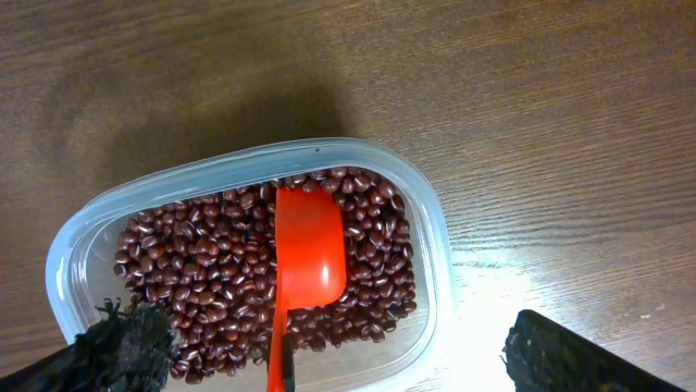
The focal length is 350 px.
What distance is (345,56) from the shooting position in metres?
0.192

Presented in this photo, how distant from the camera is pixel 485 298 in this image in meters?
0.231

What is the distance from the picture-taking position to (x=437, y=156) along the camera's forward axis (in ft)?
0.678

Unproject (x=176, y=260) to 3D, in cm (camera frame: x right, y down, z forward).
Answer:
(-7.7, 3.0, 16.1)

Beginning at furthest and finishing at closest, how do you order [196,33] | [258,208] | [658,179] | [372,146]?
[658,179] > [196,33] > [258,208] > [372,146]

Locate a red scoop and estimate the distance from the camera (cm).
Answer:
[310,245], 14.5 cm

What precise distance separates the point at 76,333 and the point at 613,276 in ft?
0.990

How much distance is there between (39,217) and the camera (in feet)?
0.675

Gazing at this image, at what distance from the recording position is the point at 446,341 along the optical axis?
153mm

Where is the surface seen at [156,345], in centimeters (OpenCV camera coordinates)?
(-4.7, 3.7, 8.7)

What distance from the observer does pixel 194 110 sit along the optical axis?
195 millimetres

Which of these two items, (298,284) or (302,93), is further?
(302,93)

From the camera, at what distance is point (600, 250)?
22.6 cm

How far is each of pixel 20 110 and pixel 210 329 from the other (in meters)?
0.160

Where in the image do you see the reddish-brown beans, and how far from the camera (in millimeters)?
(196, 261), 163 millimeters

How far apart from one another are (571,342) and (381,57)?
0.533ft

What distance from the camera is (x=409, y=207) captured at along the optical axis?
0.143m

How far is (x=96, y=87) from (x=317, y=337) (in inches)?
7.02

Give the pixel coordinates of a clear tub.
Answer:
[435,240]

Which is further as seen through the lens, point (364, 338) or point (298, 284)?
point (364, 338)
